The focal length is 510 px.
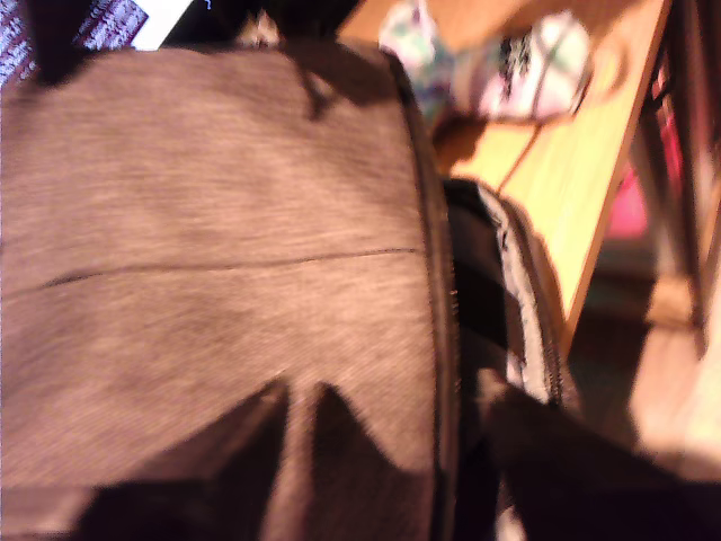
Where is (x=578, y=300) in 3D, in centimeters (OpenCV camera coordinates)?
(12.6, 1.4, 30.7)

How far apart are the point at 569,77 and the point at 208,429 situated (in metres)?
0.335

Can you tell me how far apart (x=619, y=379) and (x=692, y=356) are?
12.3cm

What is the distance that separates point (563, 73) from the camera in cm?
34.1

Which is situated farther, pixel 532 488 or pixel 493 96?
pixel 493 96

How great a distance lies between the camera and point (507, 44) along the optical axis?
0.365 meters

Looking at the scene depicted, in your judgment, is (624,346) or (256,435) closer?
(256,435)

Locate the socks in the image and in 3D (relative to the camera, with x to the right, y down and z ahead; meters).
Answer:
[519,55], at (0.105, -0.153, 0.354)

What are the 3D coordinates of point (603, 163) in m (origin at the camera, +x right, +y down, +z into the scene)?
(0.152, -0.073, 0.332)

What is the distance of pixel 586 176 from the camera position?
0.335 metres

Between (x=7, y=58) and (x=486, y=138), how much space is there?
0.448 m

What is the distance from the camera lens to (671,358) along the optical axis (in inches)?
35.13

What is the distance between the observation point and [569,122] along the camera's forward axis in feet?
1.191

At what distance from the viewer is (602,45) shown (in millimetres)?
379

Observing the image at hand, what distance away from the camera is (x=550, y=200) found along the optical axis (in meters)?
0.341

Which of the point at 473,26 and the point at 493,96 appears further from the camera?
the point at 473,26

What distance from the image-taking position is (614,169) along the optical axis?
0.328 m

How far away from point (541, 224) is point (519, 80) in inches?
4.08
